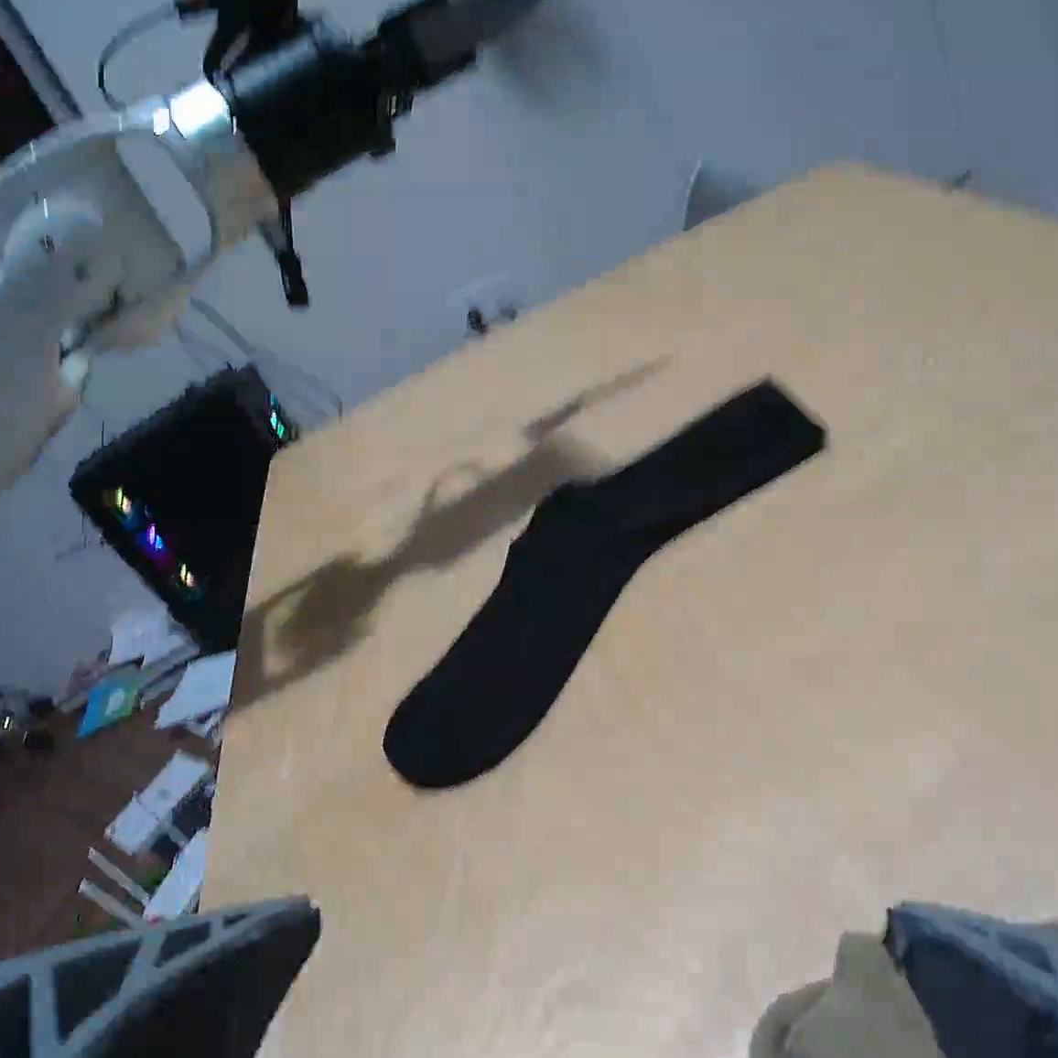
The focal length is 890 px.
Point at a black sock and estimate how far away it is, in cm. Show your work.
Pixel: (594, 529)
Endpoints: (389, 761), (774, 383)
Size in pixels = sqrt((774 - 389)^2 + (761 - 383)^2) = 540 px
True size ≈ 28.5 cm
Distance = focal length * true size / size in pixels = 890 * 28.5 / 540 = 47.0 cm
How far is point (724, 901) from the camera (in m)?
0.293
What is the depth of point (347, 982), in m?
0.334
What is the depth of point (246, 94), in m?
0.398
